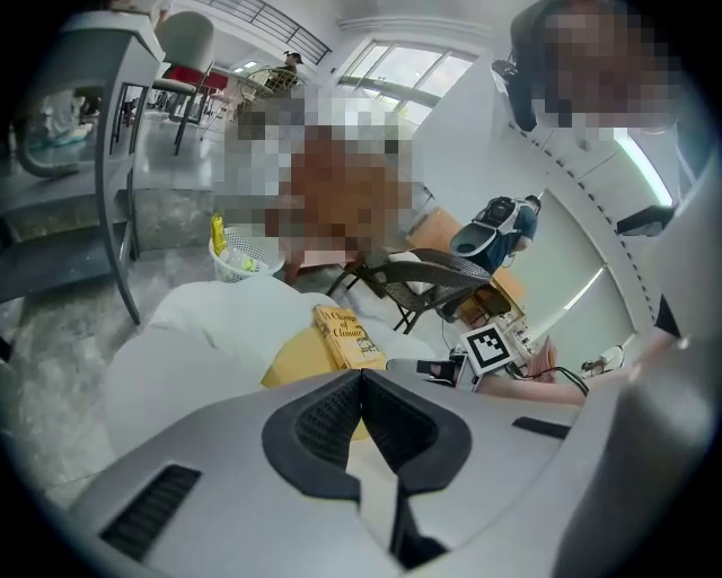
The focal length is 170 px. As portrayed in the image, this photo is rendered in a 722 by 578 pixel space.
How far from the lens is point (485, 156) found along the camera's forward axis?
2.118m

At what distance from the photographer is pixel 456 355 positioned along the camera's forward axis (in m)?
0.219

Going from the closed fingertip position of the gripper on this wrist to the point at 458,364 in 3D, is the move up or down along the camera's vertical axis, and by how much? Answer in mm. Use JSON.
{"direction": "down", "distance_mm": 59}

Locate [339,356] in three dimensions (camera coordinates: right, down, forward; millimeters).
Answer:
(-57, 191, 442)

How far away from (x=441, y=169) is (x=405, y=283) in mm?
2950

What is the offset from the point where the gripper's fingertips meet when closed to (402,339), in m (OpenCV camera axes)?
(0.165, 0.167, 0.566)

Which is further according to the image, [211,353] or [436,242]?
[436,242]

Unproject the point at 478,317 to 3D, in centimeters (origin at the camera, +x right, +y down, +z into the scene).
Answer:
(192.5, 51.8, 242.8)

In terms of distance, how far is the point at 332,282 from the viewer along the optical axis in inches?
46.54

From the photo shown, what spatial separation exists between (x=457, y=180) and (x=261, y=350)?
11.406 feet

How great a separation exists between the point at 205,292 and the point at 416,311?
73.0 centimetres

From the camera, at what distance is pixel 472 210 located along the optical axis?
2.442m

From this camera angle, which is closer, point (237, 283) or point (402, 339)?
point (237, 283)

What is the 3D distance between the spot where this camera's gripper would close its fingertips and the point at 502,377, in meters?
0.232

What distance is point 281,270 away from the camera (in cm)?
92.4

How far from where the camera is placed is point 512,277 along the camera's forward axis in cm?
222.5

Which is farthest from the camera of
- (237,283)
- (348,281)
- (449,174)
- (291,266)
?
(449,174)

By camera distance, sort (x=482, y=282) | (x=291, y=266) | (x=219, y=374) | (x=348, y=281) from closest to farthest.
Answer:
(x=219, y=374)
(x=482, y=282)
(x=291, y=266)
(x=348, y=281)

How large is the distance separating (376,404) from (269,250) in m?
0.737

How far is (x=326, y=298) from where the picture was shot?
71.3 cm

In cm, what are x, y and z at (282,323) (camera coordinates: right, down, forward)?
(-21.5, 10.5, 44.6)

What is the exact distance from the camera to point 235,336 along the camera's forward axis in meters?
0.305

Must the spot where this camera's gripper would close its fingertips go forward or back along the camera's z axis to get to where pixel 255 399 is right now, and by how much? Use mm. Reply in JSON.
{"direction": "back", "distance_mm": 47}

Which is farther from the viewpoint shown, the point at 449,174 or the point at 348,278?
the point at 449,174

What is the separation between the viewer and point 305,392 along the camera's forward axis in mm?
73

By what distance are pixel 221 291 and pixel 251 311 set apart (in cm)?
8.5

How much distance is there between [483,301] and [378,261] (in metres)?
2.143
